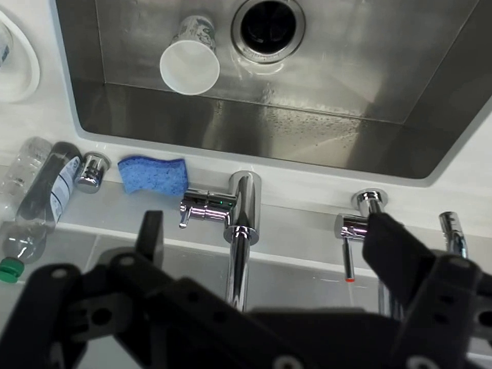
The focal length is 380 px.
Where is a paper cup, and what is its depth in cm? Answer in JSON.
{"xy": [192, 56], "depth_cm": 55.4}
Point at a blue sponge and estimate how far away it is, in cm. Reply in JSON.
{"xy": [152, 175], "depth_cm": 61.5}
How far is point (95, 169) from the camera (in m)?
0.606
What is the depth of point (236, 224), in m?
0.544
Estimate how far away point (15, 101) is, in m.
0.547
